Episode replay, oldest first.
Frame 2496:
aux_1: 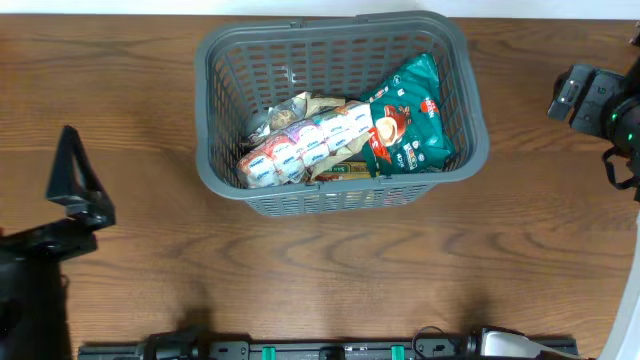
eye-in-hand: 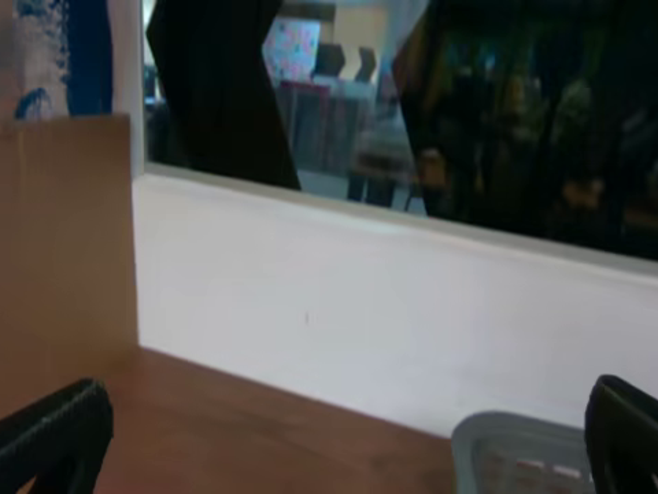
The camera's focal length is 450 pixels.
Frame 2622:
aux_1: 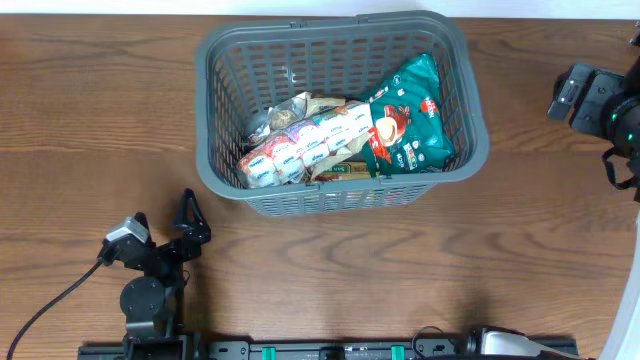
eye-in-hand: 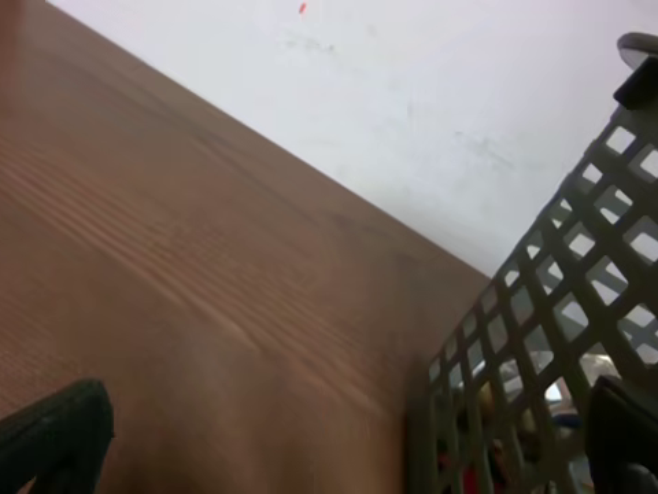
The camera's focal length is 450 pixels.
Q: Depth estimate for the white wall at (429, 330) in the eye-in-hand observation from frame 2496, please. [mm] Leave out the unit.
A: 735
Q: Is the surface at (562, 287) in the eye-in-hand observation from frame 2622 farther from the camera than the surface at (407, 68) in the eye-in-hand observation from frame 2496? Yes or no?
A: no
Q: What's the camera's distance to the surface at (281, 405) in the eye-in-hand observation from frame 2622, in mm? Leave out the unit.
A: 293
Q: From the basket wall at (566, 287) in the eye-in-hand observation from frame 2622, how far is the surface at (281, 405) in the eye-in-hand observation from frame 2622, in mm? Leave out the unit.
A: 186
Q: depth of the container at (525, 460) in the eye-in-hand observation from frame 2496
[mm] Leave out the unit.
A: 457
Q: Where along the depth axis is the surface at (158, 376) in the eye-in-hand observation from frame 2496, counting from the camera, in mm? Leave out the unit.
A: 843
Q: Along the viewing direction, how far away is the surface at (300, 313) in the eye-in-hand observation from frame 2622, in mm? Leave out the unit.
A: 374
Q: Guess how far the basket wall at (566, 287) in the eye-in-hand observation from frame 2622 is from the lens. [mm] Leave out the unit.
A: 215
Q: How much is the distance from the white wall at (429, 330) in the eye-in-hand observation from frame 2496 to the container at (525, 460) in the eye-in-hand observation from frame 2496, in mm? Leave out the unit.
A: 292
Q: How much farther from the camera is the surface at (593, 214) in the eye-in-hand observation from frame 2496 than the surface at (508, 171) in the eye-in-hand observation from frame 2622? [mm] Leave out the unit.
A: 98
